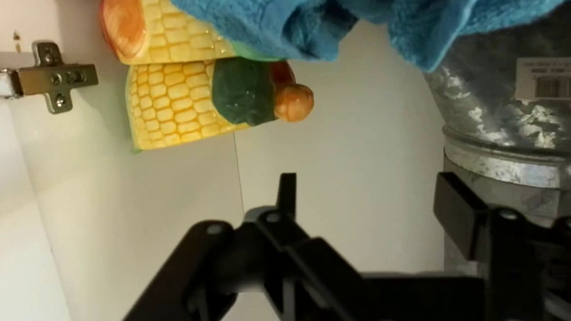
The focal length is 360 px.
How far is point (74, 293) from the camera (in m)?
0.28
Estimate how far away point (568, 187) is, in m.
0.26
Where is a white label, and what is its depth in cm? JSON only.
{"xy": [552, 78], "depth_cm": 26.1}
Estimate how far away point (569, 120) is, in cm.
25.4
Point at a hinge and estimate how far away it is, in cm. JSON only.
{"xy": [51, 78], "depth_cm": 24.3}
